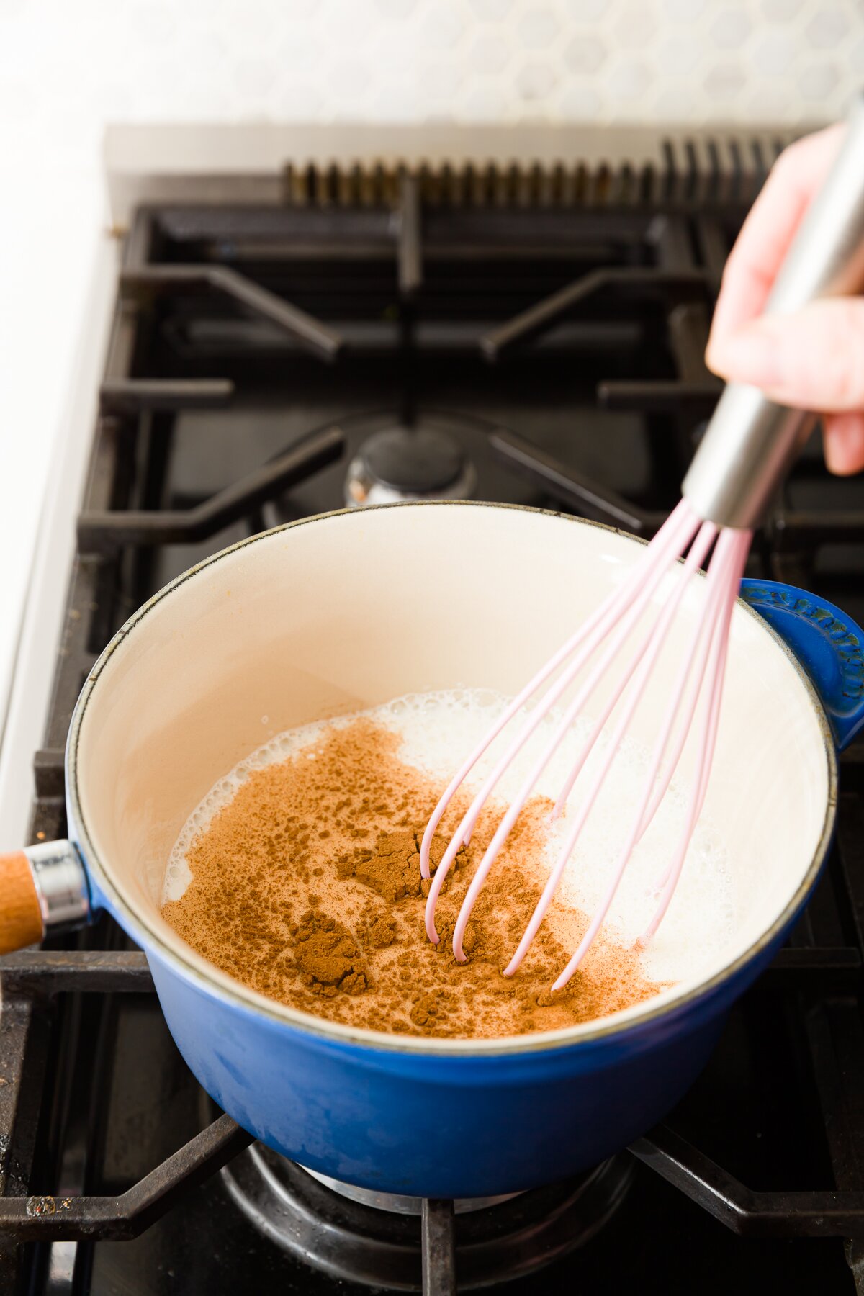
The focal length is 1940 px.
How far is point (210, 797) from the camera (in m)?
0.60
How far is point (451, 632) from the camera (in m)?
0.62
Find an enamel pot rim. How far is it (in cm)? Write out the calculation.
Position in the image: (382, 1040)
Edge pixels: (71, 816), (797, 910)
Size in the image = sqrt((797 - 71)**2 + (910 - 816)**2) = 732 px
True size ~ 16.8 cm
Depth = focal length * true size / size in the image = 1940 * 16.8 / 732 = 44.5 cm
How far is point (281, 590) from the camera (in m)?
0.58
